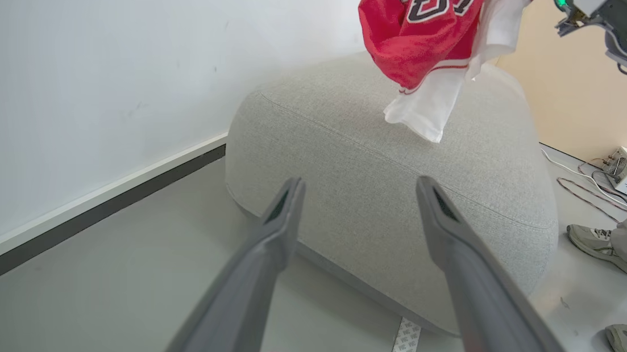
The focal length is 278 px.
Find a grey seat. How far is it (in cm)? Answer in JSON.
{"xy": [330, 133], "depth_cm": 41.7}
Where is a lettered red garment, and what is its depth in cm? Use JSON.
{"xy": [421, 8], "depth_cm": 25.6}
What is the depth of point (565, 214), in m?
1.012
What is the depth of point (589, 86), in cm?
132.6
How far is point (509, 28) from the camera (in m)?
0.264
